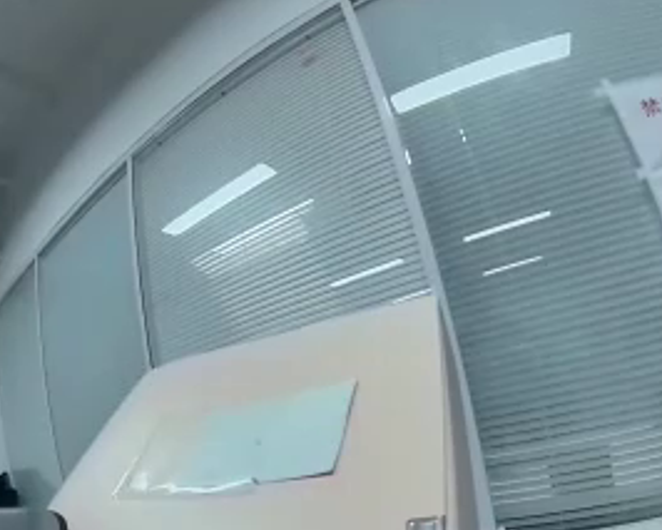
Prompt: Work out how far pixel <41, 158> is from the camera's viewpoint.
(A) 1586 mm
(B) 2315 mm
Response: B

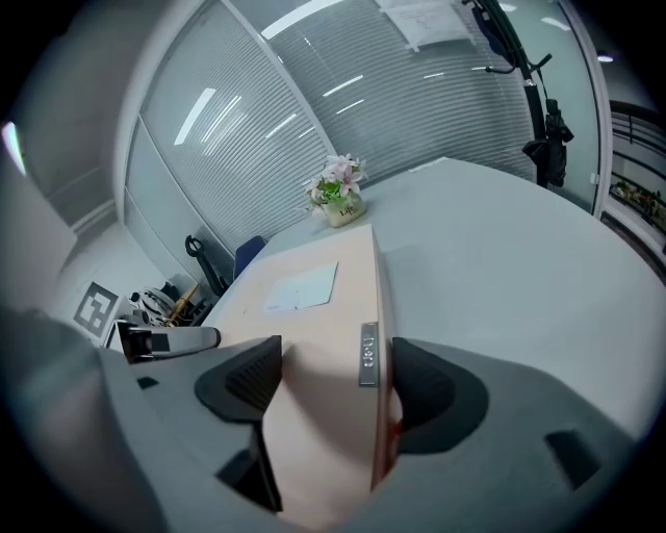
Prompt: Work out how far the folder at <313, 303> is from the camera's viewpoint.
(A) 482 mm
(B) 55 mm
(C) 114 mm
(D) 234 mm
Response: C

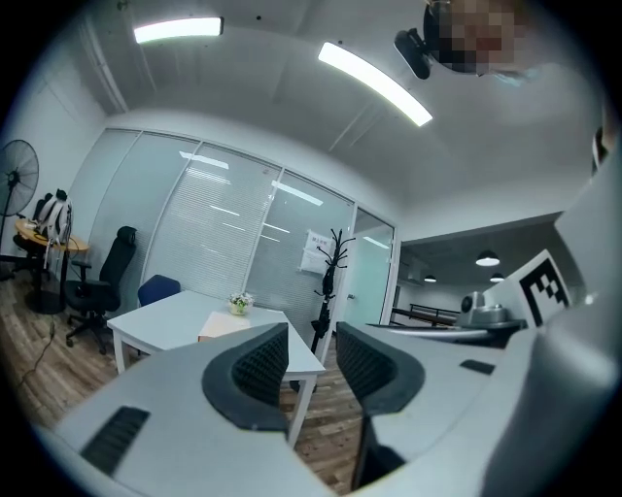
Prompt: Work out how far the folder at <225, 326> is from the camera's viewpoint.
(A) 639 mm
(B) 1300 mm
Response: A

